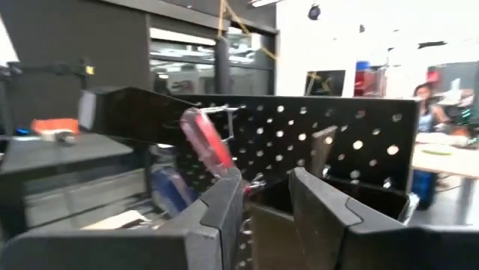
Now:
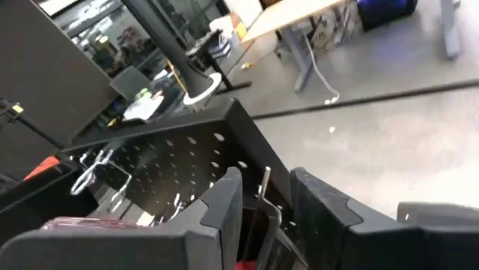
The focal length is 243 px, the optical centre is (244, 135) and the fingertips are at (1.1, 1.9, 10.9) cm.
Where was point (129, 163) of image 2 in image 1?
[243, 125]
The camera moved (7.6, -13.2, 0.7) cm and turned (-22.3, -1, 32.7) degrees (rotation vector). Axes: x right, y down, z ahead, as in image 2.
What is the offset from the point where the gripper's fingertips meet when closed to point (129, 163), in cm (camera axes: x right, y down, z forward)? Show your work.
Match in image 1: (243, 125)
Lens distortion: small
Without the rotation = (243, 125) rotated by (22.3, 1, -32.7) degrees = (213, 30)
Shift in y = 30 − 163 = -133 px
Pixels from centre = 30 − 135 = -105 px
Depth = (focal length × move down − pixels from centre × move ahead) ÷ shift = (243 × (-13.2) − (-105) × 0.7) ÷ (-133) = (-3207.6 − (-73.5)) ÷ (-133) = -3134.1 ÷ (-133) = 23.6 cm
Right of the camera = (x − centre x) × depth ÷ focal length = (129 − 244) × 23.6 ÷ 243 = -11.2 cm
Down from the camera = (y − centre y) × depth ÷ focal length = (163 − 135) × 23.6 ÷ 243 = 2.7 cm
Offset = (right, down, depth) − fingertips = (-11.2, 2.7, 23.6) − (1.1, 1.9, 10.9) = (-12.3, 0.8, 12.7) cm
Would closing now pinch that exact spot? no
